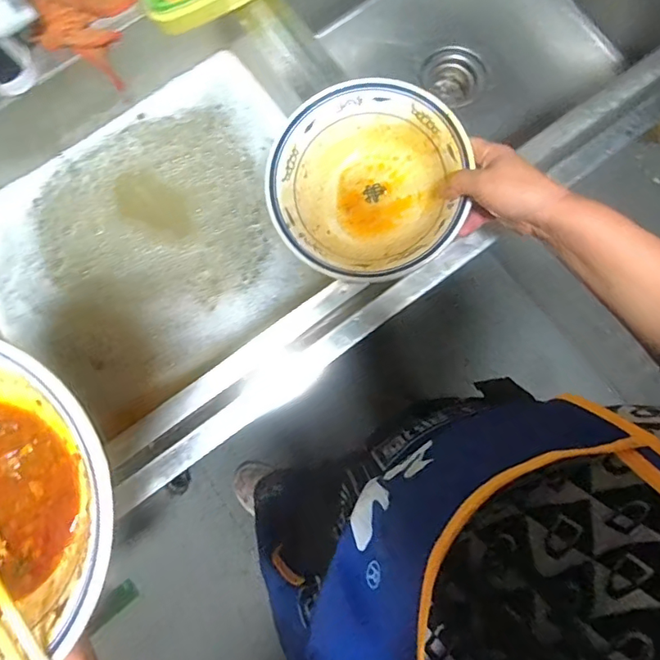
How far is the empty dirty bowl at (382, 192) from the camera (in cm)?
51.5
